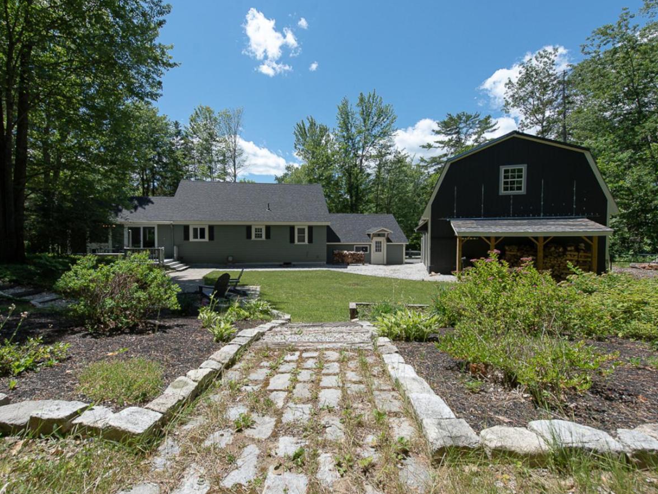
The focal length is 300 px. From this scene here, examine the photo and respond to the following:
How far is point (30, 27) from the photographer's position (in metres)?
8.75

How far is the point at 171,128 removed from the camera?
34168 millimetres

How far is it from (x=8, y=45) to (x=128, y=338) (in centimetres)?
1193

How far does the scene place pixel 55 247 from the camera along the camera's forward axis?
15.2 metres

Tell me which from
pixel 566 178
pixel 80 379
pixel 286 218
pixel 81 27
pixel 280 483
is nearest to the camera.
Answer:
pixel 280 483

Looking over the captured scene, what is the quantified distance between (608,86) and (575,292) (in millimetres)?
24656

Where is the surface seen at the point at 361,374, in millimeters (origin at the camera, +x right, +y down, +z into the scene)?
(334, 1380, 3312)

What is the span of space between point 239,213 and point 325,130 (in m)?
19.2

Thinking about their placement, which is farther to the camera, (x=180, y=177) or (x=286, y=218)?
(x=180, y=177)

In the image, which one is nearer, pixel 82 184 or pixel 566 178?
pixel 82 184

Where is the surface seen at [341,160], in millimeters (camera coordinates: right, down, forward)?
(1200, -9490, 33277)

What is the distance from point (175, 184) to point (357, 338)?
117 ft

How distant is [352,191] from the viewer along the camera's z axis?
34165 millimetres

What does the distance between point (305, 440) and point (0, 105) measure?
13.6 m

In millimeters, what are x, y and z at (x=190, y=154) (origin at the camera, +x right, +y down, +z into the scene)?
(-16429, -10906, 34726)

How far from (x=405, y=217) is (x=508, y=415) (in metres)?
34.8

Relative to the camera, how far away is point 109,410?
2217 mm

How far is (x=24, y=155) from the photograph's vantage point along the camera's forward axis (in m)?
10.3

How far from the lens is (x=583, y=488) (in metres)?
1.80

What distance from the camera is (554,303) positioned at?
401 centimetres

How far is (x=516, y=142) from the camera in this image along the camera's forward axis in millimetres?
15308

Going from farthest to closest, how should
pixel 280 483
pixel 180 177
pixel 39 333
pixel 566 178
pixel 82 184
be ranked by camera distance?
pixel 180 177
pixel 566 178
pixel 82 184
pixel 39 333
pixel 280 483
